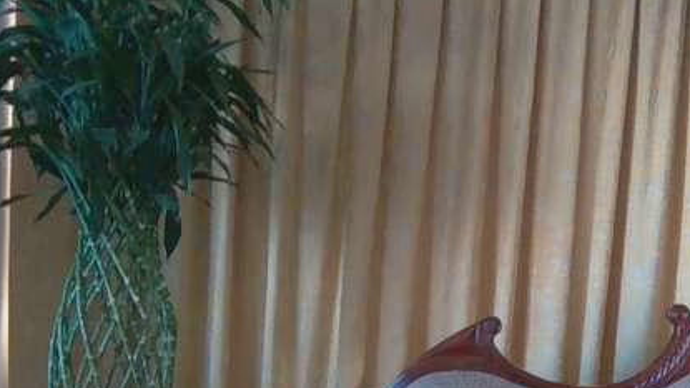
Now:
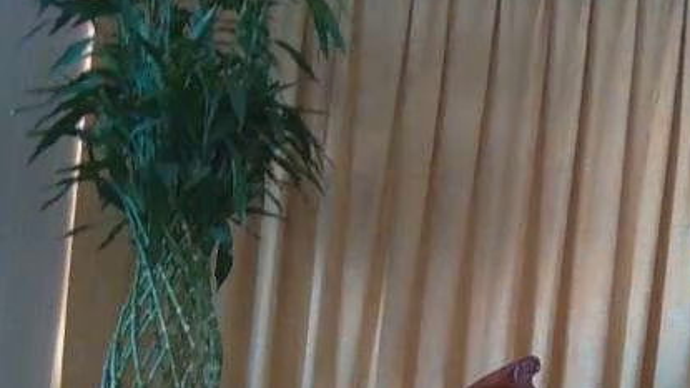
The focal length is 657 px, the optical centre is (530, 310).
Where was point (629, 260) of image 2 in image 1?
[589, 218]
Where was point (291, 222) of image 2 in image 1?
[242, 187]
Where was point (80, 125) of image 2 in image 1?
[8, 88]
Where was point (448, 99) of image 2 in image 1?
[400, 56]
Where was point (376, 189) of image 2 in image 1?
[329, 151]
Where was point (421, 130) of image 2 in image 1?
[373, 89]
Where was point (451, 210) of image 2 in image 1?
[407, 171]
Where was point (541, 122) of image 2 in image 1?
[496, 79]
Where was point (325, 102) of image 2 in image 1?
[271, 61]
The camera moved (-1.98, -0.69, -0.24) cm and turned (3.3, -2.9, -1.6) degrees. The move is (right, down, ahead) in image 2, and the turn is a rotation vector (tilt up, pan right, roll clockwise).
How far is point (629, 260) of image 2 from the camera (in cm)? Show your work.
In image 1: (589, 218)
Lens distortion: small
With the camera's turn undone = (589, 218) rotated by (-3.3, 2.9, 1.6) degrees = (624, 258)
Parallax in x = 624 - 629 = -5 px, too small to triangulate
Estimated depth ≈ 245.5 cm
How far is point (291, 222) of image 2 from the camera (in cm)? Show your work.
In image 1: (242, 187)
Lens distortion: small
With the camera's turn undone = (242, 187) rotated by (-3.3, 2.9, 1.6) degrees = (286, 221)
Parallax in x = 286 - 291 = -5 px, too small to triangulate
Estimated depth ≈ 249.8 cm
